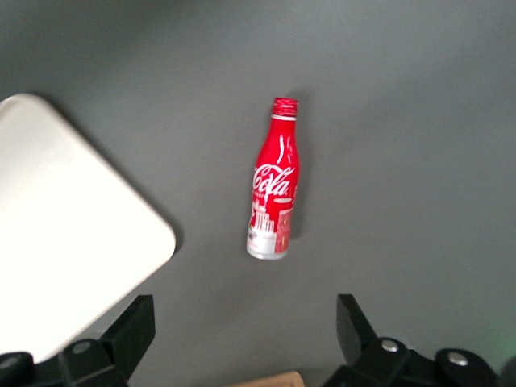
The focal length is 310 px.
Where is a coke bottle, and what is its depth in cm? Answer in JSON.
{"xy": [274, 185], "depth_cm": 35.6}
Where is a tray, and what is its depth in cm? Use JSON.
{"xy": [72, 235], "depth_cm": 41.9}
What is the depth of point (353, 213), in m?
0.42
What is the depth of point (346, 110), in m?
0.38
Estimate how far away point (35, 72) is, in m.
0.36
